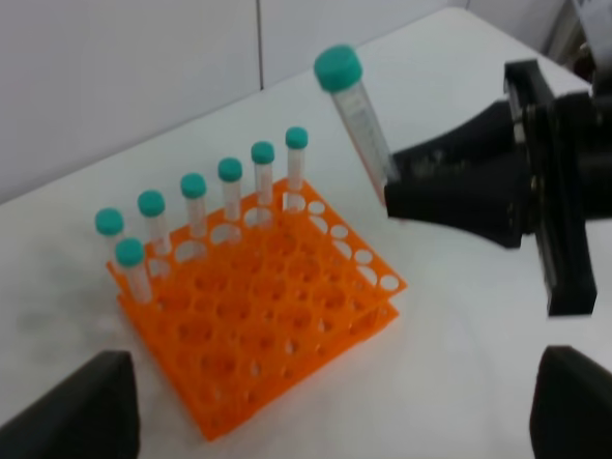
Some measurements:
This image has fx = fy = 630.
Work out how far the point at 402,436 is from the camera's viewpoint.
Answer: 0.514 m
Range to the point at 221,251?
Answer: 0.566 m
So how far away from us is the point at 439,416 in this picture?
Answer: 0.527 m
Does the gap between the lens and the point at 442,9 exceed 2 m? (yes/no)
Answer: no
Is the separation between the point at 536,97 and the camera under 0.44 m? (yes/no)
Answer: yes
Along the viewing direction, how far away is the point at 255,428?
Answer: 0.515 m
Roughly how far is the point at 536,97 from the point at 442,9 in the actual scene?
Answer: 0.618 m
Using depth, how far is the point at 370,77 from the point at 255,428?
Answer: 0.454 m
